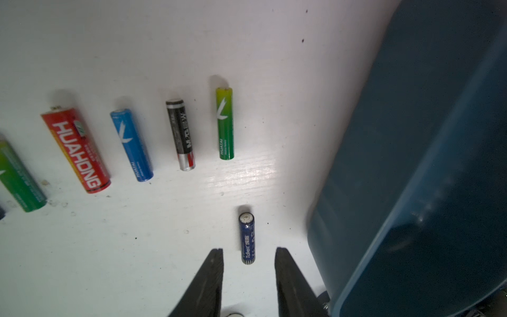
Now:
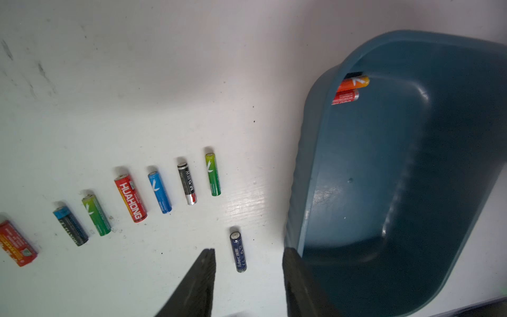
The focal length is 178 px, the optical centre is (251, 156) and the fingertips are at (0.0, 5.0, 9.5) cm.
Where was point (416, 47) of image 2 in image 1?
out of view
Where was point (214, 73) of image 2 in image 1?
out of view
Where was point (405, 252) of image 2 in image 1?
[448, 245]
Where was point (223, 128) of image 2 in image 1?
[249, 46]
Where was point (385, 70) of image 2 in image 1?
out of view
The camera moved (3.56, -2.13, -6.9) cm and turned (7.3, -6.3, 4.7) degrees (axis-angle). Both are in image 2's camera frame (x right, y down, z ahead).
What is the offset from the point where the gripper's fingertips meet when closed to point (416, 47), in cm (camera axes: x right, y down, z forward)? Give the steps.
Match in image 1: out of view, so can't triangulate
Depth ≈ 12.3 cm
Right of the camera ≈ 11.5 cm
Down from the camera ≈ -7.1 cm
From the fingertips = (right, down, depth) - fingertips = (11.5, -7.1, 12.3) - (0.0, 5.0, 9.5) = (11.5, -12.1, 2.8) cm
Would the fingertips close on that exact spot? no
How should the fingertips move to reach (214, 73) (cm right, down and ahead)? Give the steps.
Match in image 1: out of view, so can't triangulate
Depth ≈ 16.5 cm
Right of the camera ≈ -3.5 cm
Down from the camera ≈ -7.2 cm
From the fingertips = (right, down, depth) - fingertips = (-3.5, -7.2, 16.5) - (0.0, 5.0, 9.5) = (-3.5, -12.2, 7.0) cm
Would the fingertips close on that exact spot? no
